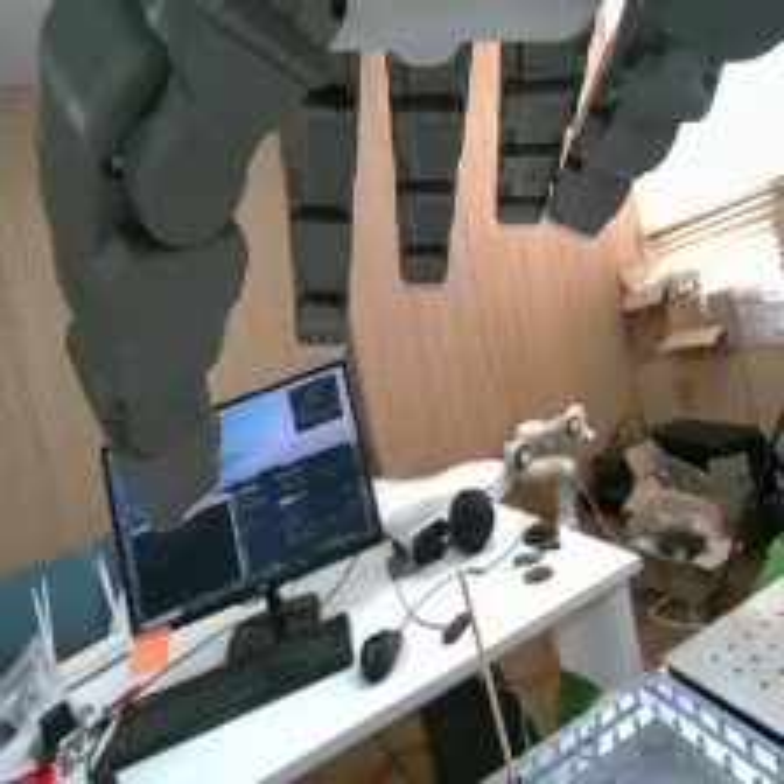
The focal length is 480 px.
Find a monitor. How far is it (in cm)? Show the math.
Location: (292, 495)
Edges: (122, 545), (361, 455)
Apparent size = √((361 - 122)² + (545 - 455)²) = 255 px
Actual size ≈ 52.6 cm
Distance from the camera = focal length × actual size / apparent size = 480 × 52.6 / 255 = 99.0 cm
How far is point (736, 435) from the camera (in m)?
2.194
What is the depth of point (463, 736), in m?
1.094
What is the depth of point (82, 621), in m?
2.219
